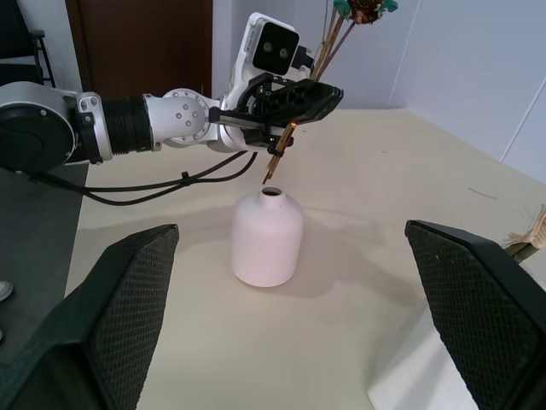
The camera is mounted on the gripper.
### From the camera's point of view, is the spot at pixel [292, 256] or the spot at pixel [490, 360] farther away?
spot at pixel [292, 256]

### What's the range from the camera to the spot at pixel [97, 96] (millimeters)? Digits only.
295

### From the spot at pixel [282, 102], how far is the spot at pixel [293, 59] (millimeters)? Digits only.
67

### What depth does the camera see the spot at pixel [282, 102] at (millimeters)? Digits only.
275

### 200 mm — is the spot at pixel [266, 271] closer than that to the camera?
no

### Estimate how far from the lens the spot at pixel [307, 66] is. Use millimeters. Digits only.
324

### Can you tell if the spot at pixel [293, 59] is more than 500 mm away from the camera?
no

